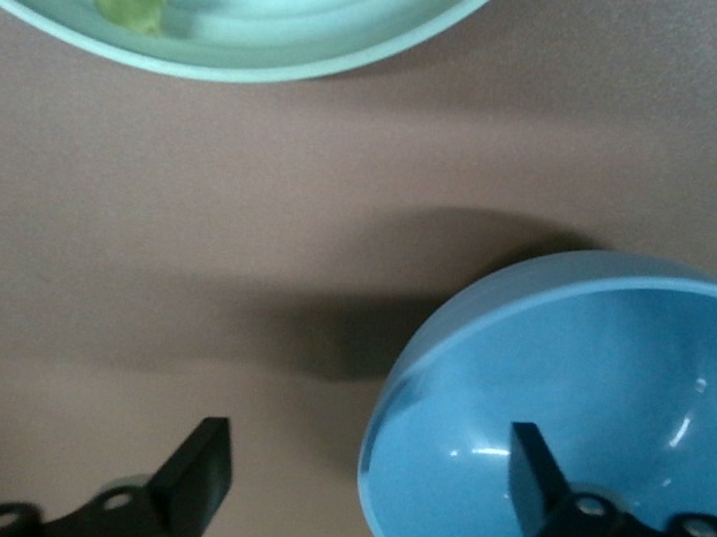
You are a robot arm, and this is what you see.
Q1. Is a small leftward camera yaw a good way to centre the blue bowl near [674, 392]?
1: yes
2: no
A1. 2: no

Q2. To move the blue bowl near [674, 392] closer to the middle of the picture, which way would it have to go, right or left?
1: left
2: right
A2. 1: left

